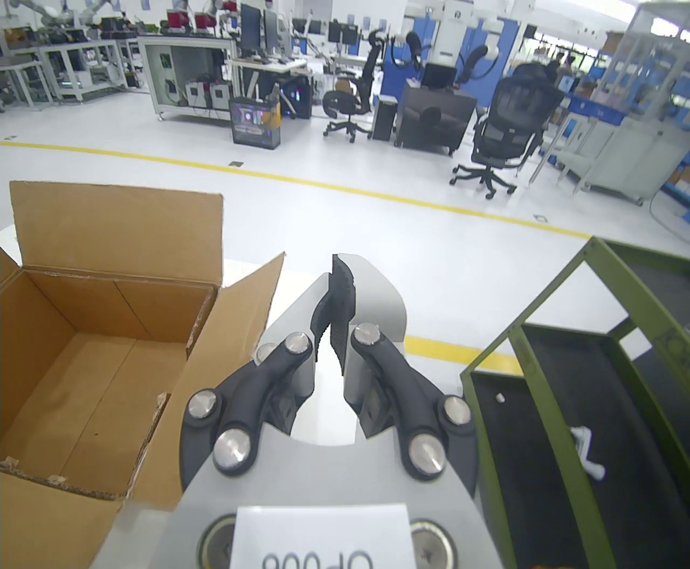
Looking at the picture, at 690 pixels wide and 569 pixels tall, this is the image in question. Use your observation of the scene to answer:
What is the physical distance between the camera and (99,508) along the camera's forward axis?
0.176 metres

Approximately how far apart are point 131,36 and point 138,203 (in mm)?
5647

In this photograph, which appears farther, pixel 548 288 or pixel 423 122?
pixel 423 122

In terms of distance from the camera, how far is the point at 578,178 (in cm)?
304.4

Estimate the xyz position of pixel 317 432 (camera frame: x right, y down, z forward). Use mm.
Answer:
(-32, 242, 388)

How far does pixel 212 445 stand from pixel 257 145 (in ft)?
10.245

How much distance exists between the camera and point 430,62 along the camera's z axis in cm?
252.1

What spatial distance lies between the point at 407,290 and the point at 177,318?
4.131ft

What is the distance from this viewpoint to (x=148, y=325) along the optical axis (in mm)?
422

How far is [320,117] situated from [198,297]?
3.963m

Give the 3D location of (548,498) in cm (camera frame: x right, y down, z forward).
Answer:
(62.8, 66.7, 68.7)

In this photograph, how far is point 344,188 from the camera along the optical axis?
2300 mm

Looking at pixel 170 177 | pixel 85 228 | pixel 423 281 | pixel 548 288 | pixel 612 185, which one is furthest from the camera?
pixel 612 185

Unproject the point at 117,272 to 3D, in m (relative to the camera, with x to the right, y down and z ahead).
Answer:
(-0.311, -0.004, 0.349)

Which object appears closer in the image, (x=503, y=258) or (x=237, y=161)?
(x=503, y=258)

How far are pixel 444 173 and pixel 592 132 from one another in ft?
5.415

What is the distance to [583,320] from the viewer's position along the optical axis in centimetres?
144.1

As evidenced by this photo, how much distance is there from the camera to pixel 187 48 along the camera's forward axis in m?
2.662

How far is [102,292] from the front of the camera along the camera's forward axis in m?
0.367

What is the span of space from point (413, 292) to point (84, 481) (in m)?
1.418

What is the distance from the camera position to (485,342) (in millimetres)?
1283

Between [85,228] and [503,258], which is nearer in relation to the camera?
[85,228]

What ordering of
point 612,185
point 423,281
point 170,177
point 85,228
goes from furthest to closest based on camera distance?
point 612,185 → point 170,177 → point 423,281 → point 85,228
